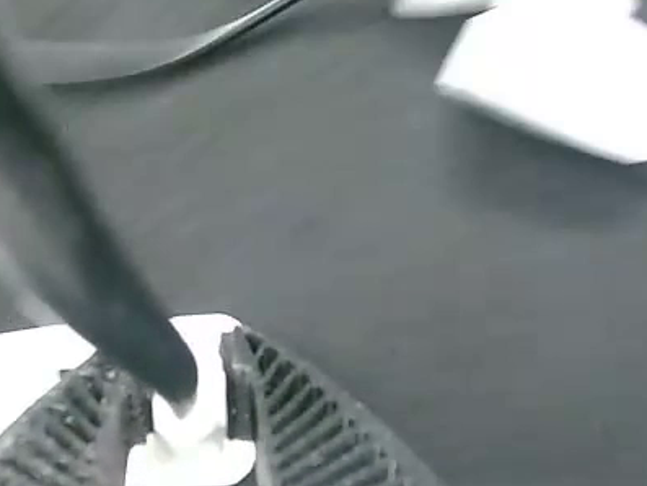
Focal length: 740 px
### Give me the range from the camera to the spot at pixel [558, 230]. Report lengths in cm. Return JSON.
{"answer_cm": 19.7}

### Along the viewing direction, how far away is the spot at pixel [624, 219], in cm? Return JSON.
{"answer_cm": 20.3}

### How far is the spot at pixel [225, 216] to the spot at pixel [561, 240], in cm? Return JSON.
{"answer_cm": 8.6}

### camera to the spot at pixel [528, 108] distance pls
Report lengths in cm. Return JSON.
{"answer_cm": 18.0}

